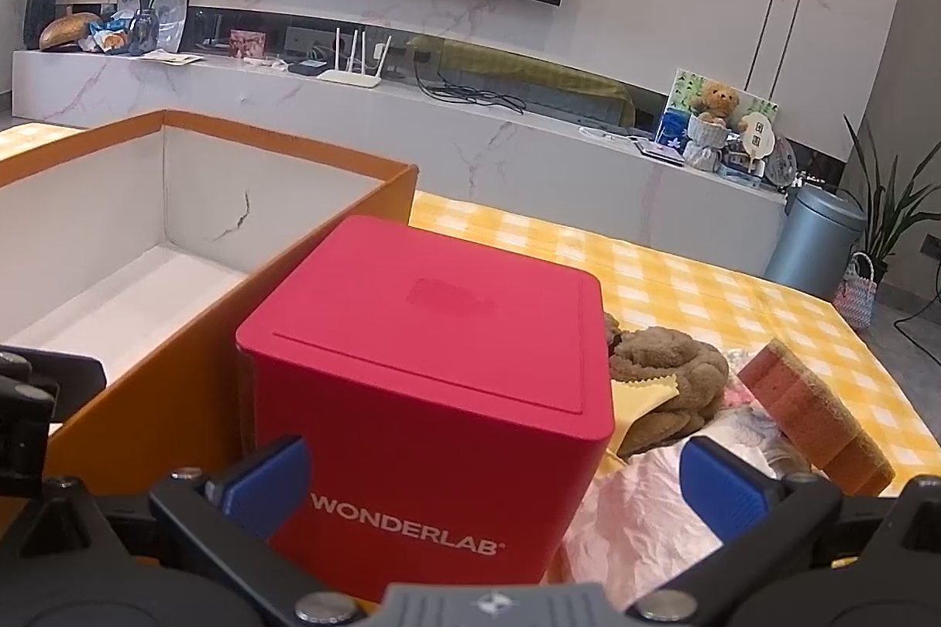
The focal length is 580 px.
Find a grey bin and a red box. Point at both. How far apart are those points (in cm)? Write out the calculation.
Grey bin: at (823, 225), depth ~ 149.6 cm
Red box: at (440, 375), depth ~ 16.5 cm
Offset across the image ~ 99.5 cm
Depth offset = 149.6 - 16.5 = 133.1 cm
Total distance = sqrt(offset across the image**2 + depth offset**2) = sqrt(99.5**2 + 133.1**2) = 166.2 cm
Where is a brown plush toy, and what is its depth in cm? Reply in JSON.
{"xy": [647, 354], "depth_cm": 32.7}
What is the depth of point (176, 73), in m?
1.68
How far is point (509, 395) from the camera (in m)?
0.16
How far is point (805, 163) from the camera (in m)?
1.85
